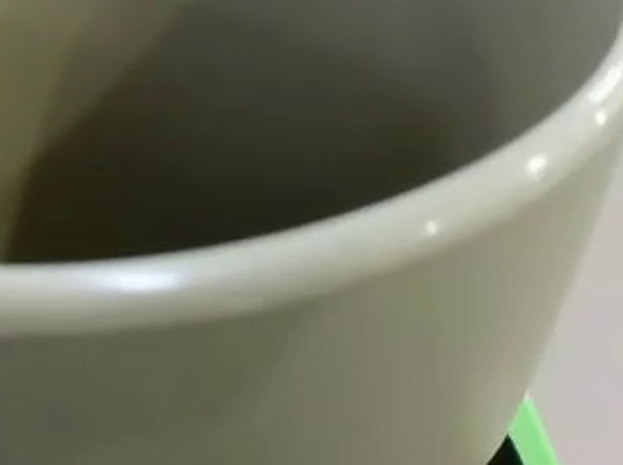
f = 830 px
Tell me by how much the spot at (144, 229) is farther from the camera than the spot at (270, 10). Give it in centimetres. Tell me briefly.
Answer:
Roughly 2.2 cm farther from the camera.
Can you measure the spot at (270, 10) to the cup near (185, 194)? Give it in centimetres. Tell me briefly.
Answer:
It's about 3.4 cm.
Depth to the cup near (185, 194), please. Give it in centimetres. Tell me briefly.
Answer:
12.8 cm, roughly.
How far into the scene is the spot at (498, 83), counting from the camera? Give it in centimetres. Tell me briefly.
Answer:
About 9.3 cm from the camera.
